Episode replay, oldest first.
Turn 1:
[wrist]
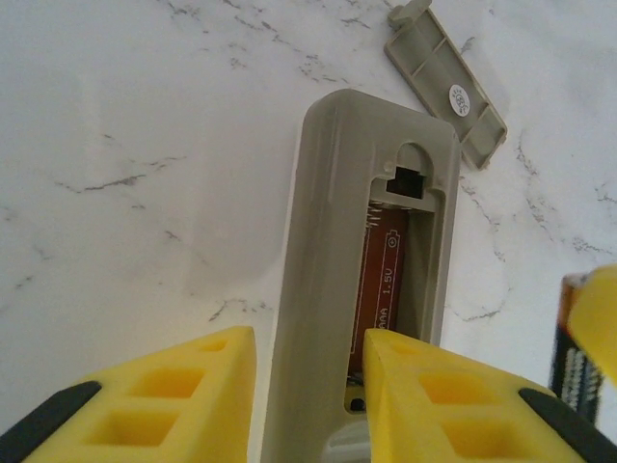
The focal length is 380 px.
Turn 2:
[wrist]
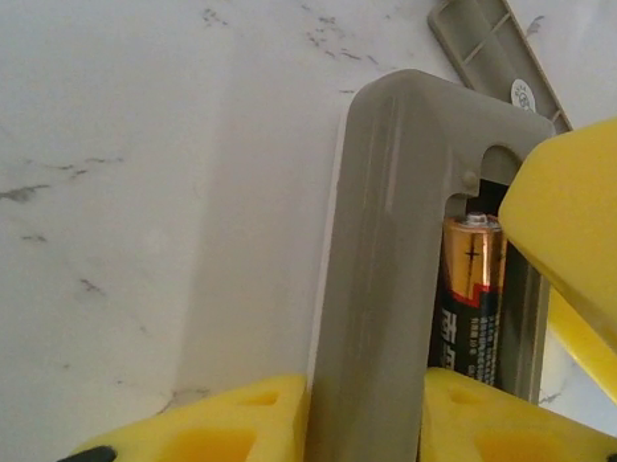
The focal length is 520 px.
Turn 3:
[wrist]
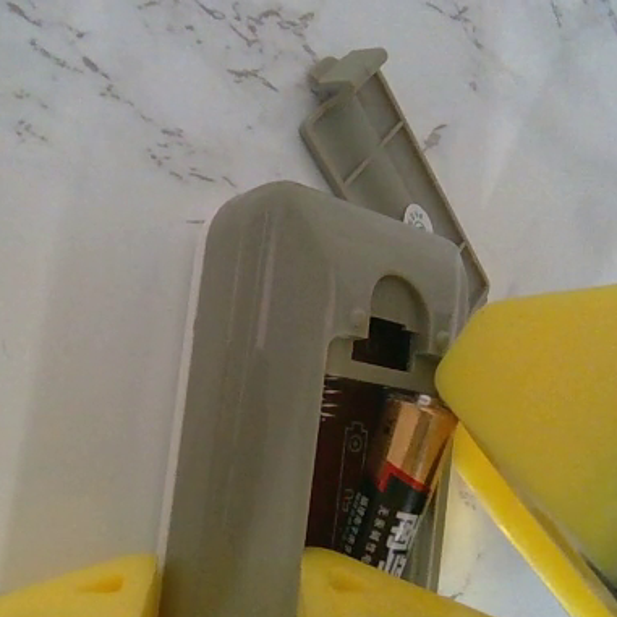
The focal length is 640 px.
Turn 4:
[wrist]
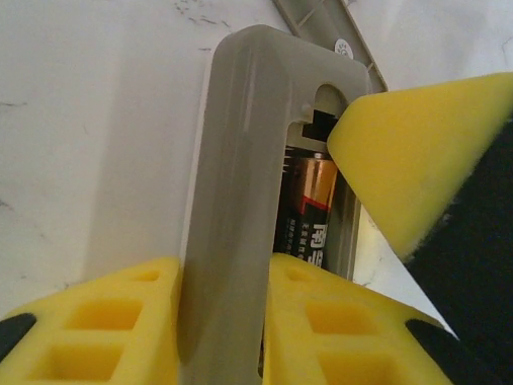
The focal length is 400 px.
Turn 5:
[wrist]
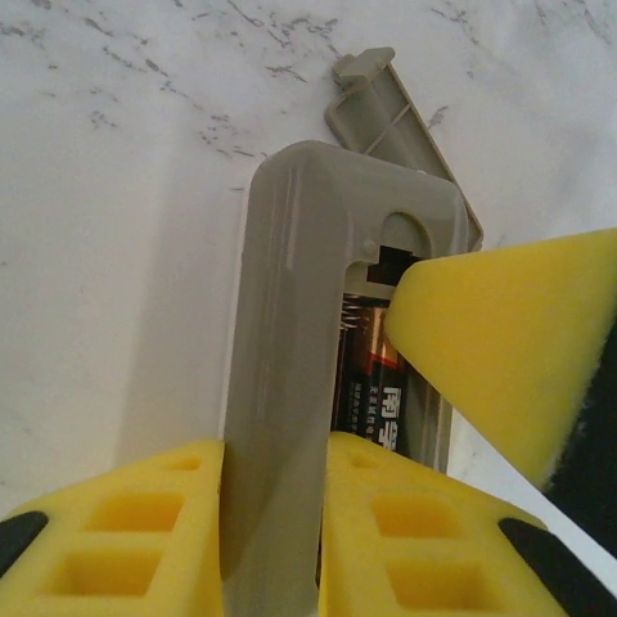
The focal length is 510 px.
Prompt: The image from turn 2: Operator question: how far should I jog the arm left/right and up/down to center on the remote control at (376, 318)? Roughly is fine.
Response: right: 0 cm, up: 2 cm

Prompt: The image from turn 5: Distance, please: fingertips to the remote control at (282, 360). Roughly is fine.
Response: around 2 cm

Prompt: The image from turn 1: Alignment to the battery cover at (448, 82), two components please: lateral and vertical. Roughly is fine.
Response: right: 5 cm, up: 5 cm

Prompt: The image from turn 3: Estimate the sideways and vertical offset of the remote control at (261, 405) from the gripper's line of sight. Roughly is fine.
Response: right: 0 cm, up: 3 cm

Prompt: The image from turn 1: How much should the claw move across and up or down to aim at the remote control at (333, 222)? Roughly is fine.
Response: right: 0 cm, up: 3 cm

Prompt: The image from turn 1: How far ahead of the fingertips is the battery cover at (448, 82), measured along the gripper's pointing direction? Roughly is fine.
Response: around 7 cm

